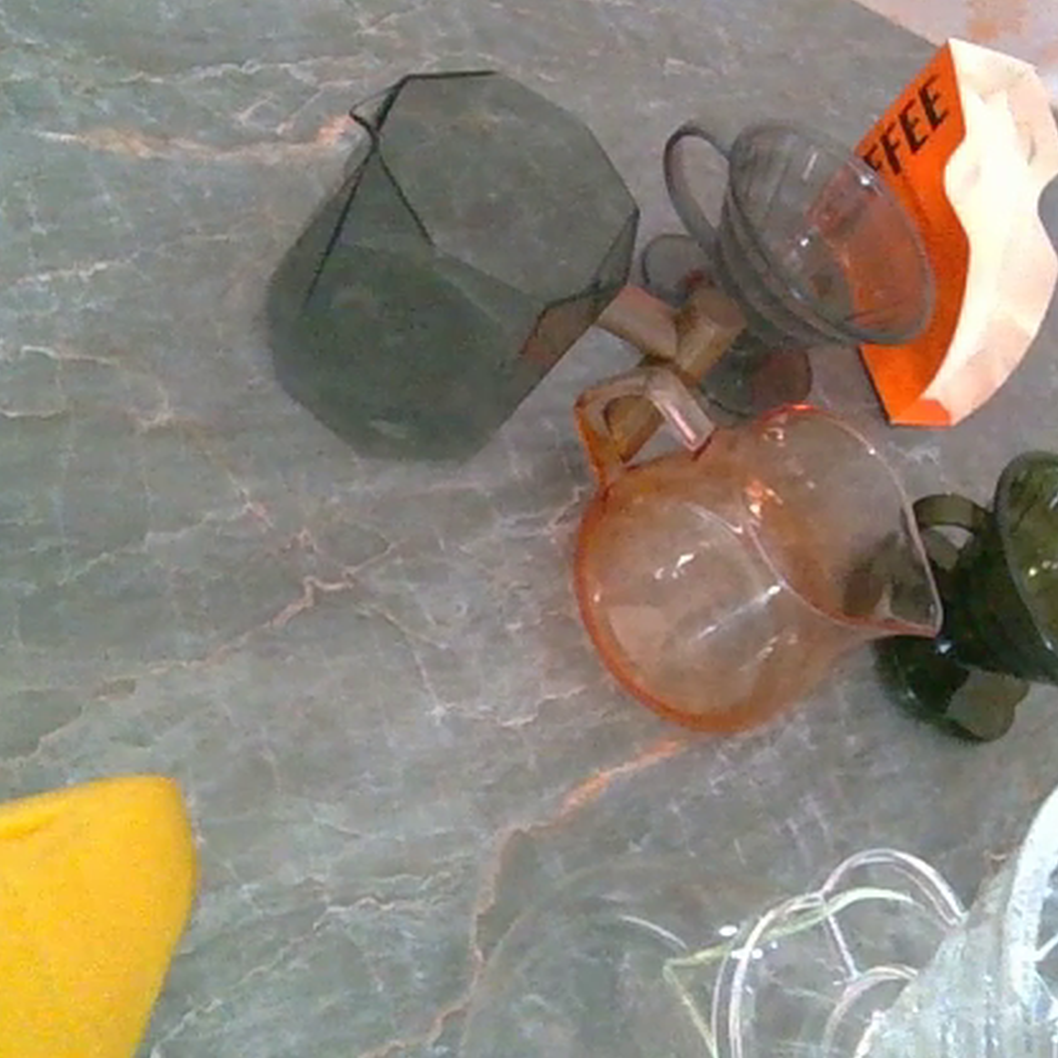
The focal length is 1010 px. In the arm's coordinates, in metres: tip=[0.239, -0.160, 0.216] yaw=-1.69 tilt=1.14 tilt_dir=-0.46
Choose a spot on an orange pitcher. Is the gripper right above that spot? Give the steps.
Orange pitcher: pixel (740, 559)
Where the gripper would land: (175, 989)
Gap right in the picture ≈ 0.172 m
Gap up in the picture ≈ 0.162 m
Picture right, in the arm's axes = (cos(yaw), sin(yaw)) = (cos(-1.69), sin(-1.69)) = (-0.119, -0.993)
Picture up, in the arm's axes = (-sin(yaw), cos(yaw)) = (0.993, -0.119)
Move = gap right * picture right + gap up * picture up = 0.172 * (-0.119, -0.993) + 0.162 * (0.993, -0.119) = (0.140, -0.190) m
Target = tip + move = (0.239, -0.160) + (0.140, -0.190) = (0.379, -0.350) m
Length of the move = sqrt(0.140^2 + (-0.190)^2) = 0.236 m
Lined up (within 0.02 m)? 0.236 >= 0.02, so no
